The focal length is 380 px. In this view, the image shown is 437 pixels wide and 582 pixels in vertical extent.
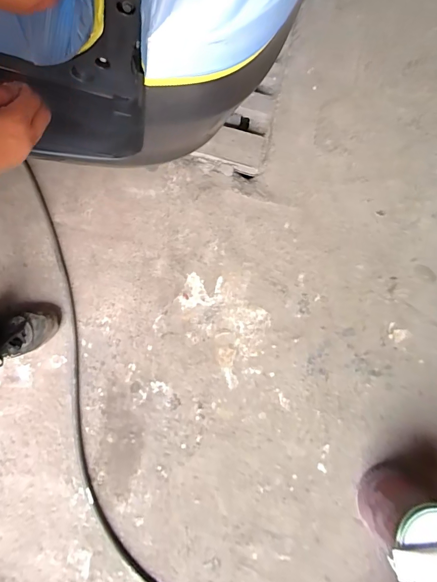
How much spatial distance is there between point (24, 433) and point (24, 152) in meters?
0.87

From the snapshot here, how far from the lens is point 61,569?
3.488 ft

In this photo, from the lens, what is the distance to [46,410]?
1011mm

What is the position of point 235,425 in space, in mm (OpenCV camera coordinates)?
(21, 299, 1094)

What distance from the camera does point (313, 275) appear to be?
3.615 ft

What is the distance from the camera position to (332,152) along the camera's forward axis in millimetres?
1099

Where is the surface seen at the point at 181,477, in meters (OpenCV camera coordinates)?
(-0.109, 0.412, 1.075)

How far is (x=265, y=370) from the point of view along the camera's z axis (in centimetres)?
108.3

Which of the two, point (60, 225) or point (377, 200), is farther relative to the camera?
point (377, 200)

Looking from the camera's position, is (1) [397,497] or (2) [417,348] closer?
(1) [397,497]

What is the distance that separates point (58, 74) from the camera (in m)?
0.51

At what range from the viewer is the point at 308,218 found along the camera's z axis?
3.569ft

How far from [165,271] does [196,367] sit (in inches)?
9.71

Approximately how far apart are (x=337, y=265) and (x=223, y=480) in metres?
0.59

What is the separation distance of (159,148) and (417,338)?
90.5 centimetres

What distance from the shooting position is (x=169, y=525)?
3.582 feet

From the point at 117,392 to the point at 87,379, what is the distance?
3.16 inches

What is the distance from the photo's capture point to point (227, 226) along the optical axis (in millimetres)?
1054

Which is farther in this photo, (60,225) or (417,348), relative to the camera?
(417,348)

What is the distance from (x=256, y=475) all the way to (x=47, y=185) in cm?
88.4

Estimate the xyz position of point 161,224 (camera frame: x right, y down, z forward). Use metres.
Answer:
(-0.158, -0.190, 1.023)
